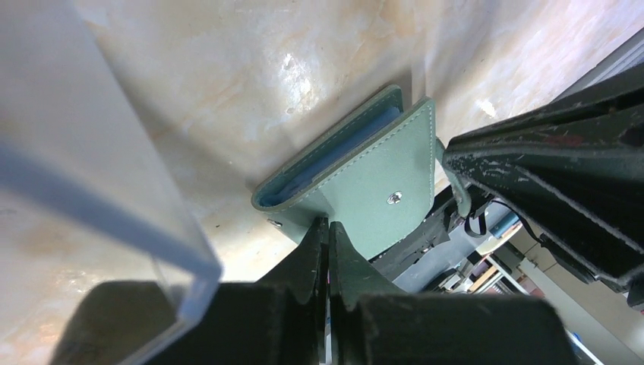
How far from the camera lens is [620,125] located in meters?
0.090

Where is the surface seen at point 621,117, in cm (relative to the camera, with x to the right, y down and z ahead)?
(8.3, -1.8, 9.1)

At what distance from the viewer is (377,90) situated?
0.423 feet

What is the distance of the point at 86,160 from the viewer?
0.079m

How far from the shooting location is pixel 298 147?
125 millimetres

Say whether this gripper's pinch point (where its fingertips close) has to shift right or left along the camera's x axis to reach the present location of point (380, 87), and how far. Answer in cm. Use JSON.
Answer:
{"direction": "right", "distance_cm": 2.1}

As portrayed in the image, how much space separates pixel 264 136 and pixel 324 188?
0.032m

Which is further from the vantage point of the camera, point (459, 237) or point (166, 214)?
point (459, 237)

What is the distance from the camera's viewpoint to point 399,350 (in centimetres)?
3.0

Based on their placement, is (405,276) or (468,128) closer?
(468,128)

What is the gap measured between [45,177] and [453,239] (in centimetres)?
50.8

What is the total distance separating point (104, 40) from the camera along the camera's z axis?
0.210ft

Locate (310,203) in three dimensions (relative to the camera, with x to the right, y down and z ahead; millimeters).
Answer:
(-6, 8, 130)

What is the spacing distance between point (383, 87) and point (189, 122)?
7.6 centimetres

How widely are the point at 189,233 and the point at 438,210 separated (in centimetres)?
26.1

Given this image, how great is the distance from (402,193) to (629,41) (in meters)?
0.332

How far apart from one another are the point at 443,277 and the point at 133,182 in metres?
0.681

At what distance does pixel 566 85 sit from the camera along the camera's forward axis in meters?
0.293

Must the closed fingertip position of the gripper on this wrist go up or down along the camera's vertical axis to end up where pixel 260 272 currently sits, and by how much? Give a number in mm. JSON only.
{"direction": "down", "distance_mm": 31}

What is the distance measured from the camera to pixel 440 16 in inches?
4.74

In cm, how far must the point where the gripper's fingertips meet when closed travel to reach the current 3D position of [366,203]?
2.0

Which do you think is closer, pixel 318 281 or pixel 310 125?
pixel 318 281

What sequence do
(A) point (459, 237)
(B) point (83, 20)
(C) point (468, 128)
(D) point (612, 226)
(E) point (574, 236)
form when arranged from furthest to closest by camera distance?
(A) point (459, 237)
(C) point (468, 128)
(E) point (574, 236)
(D) point (612, 226)
(B) point (83, 20)

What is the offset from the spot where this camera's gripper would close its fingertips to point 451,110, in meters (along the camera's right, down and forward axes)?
(0.069, -0.060, 0.034)

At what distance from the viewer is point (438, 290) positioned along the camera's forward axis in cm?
63.0

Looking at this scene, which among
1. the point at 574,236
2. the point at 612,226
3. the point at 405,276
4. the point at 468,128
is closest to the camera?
the point at 612,226

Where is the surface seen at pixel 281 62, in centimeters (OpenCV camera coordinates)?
(-1.3, -3.4, 9.3)
